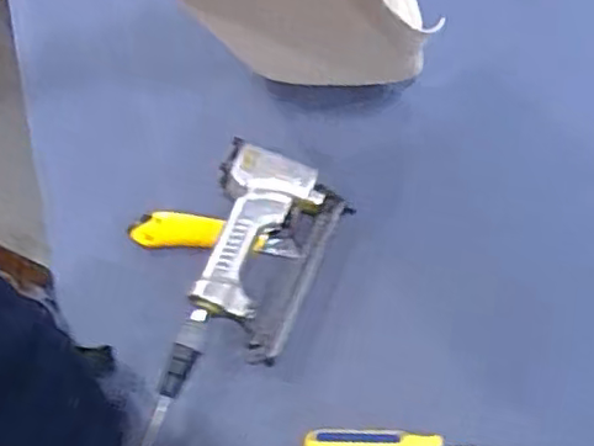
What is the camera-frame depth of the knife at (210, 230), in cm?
75.0
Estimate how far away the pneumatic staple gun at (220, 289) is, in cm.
71.1
